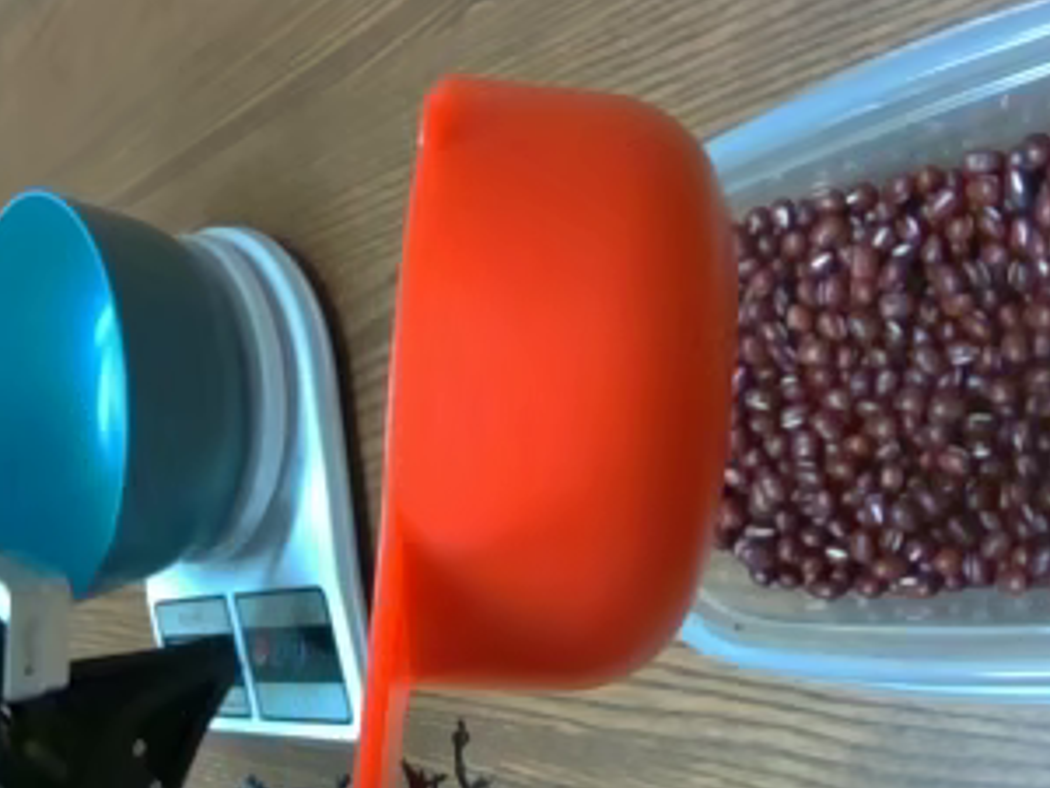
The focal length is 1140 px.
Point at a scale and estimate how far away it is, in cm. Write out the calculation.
Pixel: (267, 590)
Opposite edges: (255, 232), (255, 733)
Size in the image = 733 - 232 = 501 px
Real size: about 21.4 cm
Distance from the camera = focal length * real size / size in the image = 1140 * 21.4 / 501 = 48.7 cm
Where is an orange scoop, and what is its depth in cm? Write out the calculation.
Pixel: (568, 267)
Opposite edges: (384, 518), (709, 548)
Size in the image = sqrt((709 - 384)^2 + (548 - 518)^2) = 326 px
Real size: about 2.7 cm
Distance from the camera = focal length * real size / size in the image = 1140 * 2.7 / 326 = 9.4 cm
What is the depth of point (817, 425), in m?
0.256
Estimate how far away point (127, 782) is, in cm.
39.9
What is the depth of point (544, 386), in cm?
8.7
